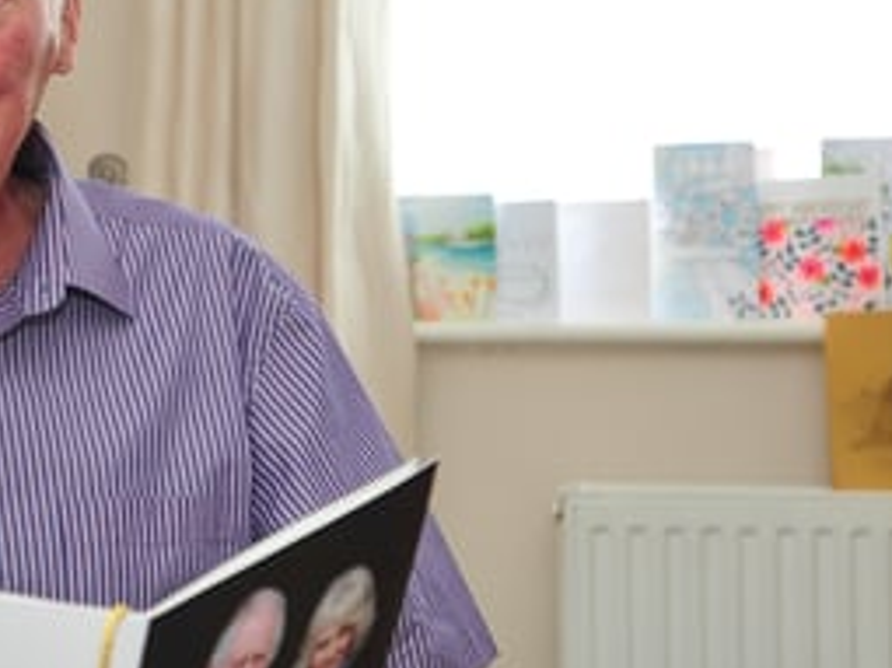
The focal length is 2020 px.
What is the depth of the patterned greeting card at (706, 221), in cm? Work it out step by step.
Opposite edges: (705, 141), (705, 322)
True size ≈ 23.4 cm
Size in the image = 322 - 141 = 181 px
Depth = focal length * true size / size in the image = 2020 * 23.4 / 181 = 261.1 cm
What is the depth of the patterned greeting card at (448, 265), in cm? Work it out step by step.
Opposite edges: (448, 194), (448, 321)
True size ≈ 16.8 cm
Size in the image = 321 - 194 = 127 px
Depth = focal length * true size / size in the image = 2020 * 16.8 / 127 = 267.2 cm
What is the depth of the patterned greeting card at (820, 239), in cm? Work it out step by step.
Opposite edges: (823, 176), (822, 318)
True size ≈ 18.2 cm
Size in the image = sqrt((823 - 822)^2 + (318 - 176)^2) = 142 px
Depth = focal length * true size / size in the image = 2020 * 18.2 / 142 = 258.9 cm
